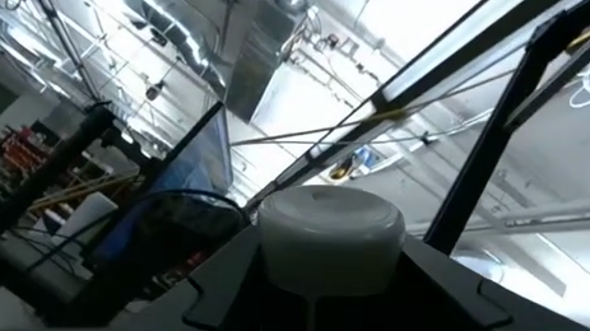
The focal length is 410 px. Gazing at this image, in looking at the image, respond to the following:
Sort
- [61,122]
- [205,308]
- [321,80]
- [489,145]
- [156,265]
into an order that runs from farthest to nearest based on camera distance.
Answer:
[61,122]
[321,80]
[489,145]
[156,265]
[205,308]

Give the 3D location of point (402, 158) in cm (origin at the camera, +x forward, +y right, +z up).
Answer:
(367.0, 94.2, 6.1)

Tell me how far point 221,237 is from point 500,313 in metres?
0.420

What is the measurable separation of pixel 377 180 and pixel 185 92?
7.824 feet

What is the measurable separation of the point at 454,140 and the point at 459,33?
1783 millimetres

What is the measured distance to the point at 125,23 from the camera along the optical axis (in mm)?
4216

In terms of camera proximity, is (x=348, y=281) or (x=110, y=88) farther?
(x=110, y=88)

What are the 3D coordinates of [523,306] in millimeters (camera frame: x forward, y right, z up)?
(65, 36, -22)

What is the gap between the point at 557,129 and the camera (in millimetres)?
2460

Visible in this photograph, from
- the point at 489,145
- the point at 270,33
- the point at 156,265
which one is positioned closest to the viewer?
the point at 156,265

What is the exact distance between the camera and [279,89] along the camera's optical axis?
3747 mm

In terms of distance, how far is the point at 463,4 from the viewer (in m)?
2.148

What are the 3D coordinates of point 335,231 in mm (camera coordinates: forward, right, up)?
(83, 8, -13)

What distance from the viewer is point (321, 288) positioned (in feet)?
0.275

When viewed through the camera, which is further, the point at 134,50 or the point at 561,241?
the point at 134,50

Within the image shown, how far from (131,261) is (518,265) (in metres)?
3.989

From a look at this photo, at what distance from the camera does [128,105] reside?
5.267 m

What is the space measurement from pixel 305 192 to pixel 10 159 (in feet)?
19.300

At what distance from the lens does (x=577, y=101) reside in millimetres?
2094

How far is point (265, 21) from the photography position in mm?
2871

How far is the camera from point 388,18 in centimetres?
253.2

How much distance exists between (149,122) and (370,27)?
11.749 ft

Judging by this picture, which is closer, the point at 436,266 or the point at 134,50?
the point at 436,266
